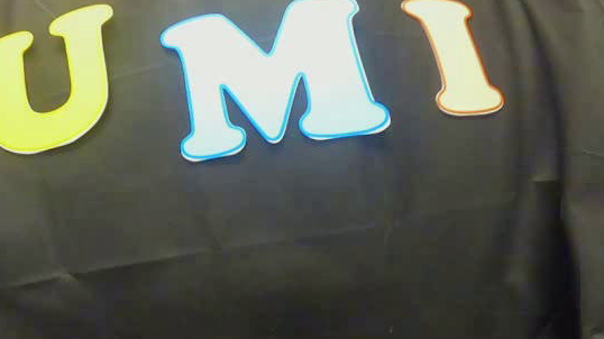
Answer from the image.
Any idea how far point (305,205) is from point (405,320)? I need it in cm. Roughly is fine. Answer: Best guess: 35cm.
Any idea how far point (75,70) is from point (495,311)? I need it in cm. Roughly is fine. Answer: Best guess: 106cm.
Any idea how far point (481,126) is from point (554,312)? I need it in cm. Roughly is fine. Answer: Best guess: 52cm.
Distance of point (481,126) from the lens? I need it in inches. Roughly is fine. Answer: The depth is 26in.
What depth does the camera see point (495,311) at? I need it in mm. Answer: Point (495,311) sits about 718mm away.
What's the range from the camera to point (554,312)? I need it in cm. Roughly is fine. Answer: Approximately 66cm.
